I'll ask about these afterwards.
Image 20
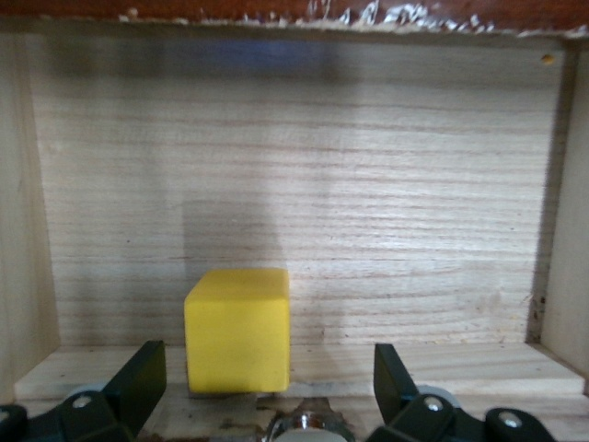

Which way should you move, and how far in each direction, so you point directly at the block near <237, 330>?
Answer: left 16 millimetres and up 10 millimetres
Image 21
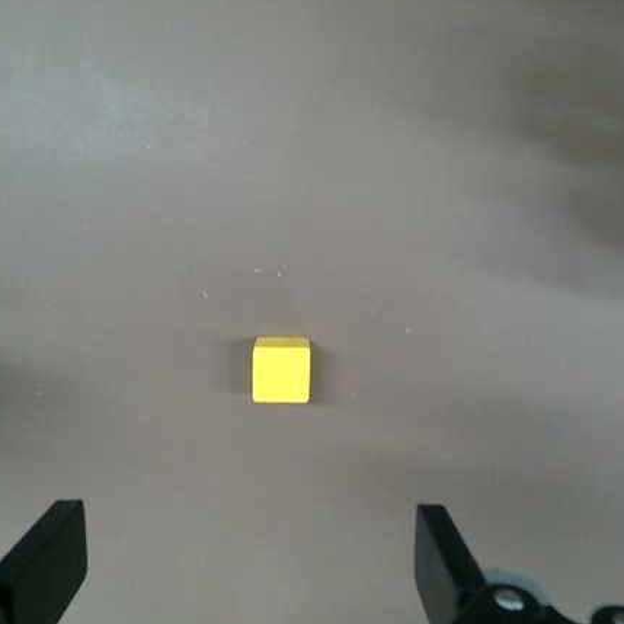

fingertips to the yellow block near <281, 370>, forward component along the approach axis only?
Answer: 320 millimetres
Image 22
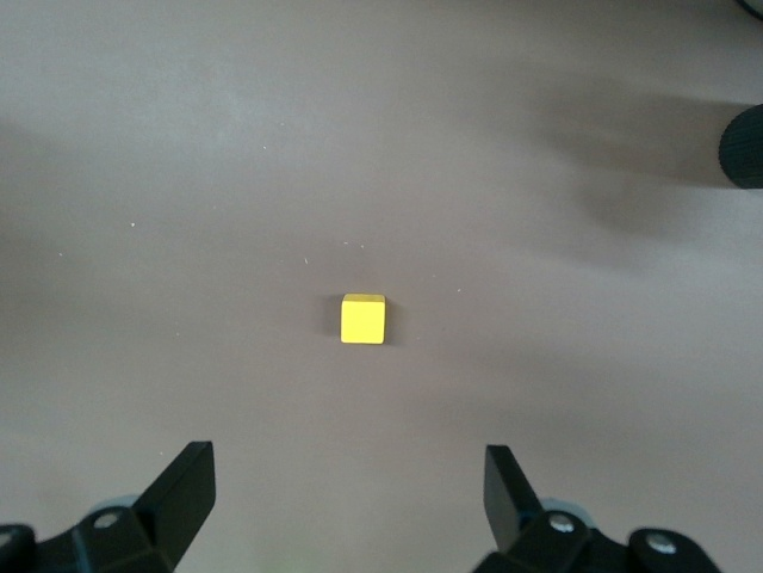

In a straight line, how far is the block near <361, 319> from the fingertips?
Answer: 369 millimetres
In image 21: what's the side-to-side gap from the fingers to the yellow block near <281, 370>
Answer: right 4 millimetres
